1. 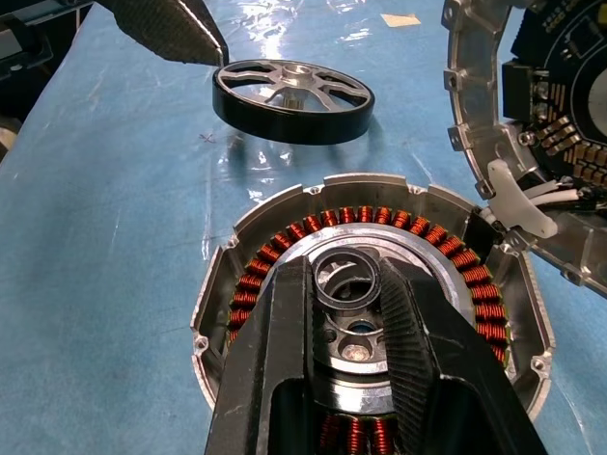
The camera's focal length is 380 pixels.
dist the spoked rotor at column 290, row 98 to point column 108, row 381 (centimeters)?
roughly 15 cm
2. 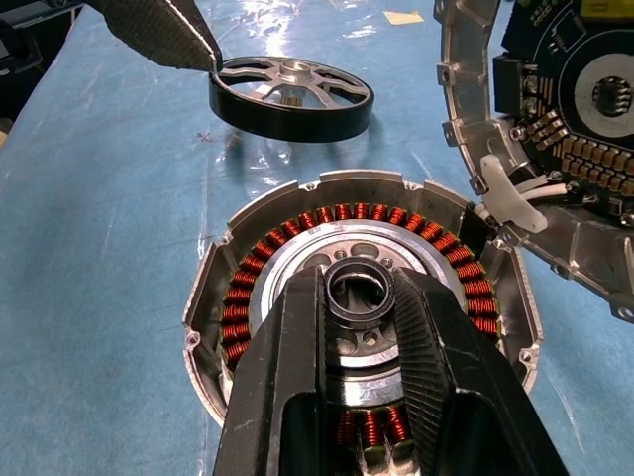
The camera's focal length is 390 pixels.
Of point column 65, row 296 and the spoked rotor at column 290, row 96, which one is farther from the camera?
the spoked rotor at column 290, row 96
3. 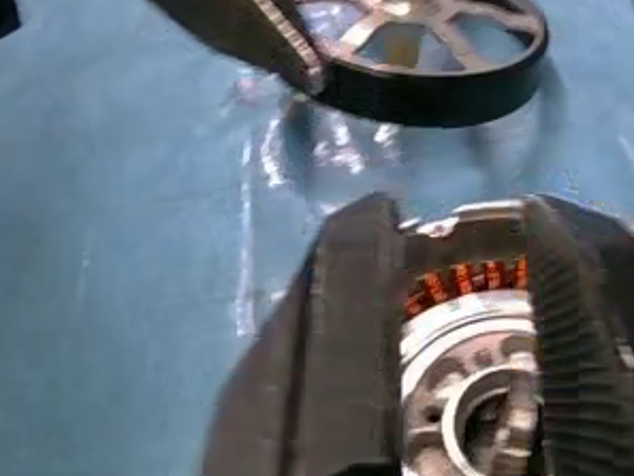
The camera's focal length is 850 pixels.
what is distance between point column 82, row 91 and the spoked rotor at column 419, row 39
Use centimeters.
roughly 13 cm
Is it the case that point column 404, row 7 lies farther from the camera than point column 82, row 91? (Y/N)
N
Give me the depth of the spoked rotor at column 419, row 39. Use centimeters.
roughly 23 cm
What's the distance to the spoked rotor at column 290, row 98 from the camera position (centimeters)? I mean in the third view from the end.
roughly 20 cm
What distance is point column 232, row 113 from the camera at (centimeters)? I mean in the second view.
roughly 17 cm
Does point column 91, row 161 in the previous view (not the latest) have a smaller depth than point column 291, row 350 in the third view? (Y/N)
N
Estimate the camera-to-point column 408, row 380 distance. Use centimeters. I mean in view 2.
roughly 8 cm
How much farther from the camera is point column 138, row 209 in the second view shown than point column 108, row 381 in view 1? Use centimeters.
6 cm
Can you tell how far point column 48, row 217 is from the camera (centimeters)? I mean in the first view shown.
roughly 20 cm
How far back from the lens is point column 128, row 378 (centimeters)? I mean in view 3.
roughly 22 cm
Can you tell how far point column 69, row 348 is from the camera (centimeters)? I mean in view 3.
roughly 23 cm
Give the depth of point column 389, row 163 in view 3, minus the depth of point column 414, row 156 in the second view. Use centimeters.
4 cm
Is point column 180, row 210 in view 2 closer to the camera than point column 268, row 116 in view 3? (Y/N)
Y
